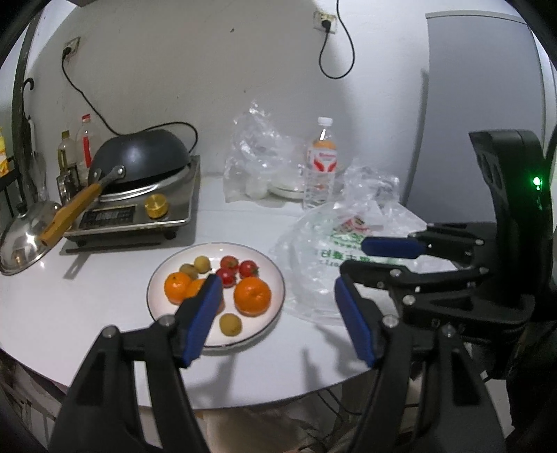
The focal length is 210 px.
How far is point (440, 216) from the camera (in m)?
0.595
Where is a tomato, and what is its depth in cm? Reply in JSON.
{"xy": [248, 268], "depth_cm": 28.6}
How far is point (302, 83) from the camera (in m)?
0.633
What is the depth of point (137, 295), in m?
0.250
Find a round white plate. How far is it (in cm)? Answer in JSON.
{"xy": [159, 305], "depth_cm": 22.1}
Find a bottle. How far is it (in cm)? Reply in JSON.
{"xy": [320, 172], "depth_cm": 44.3}
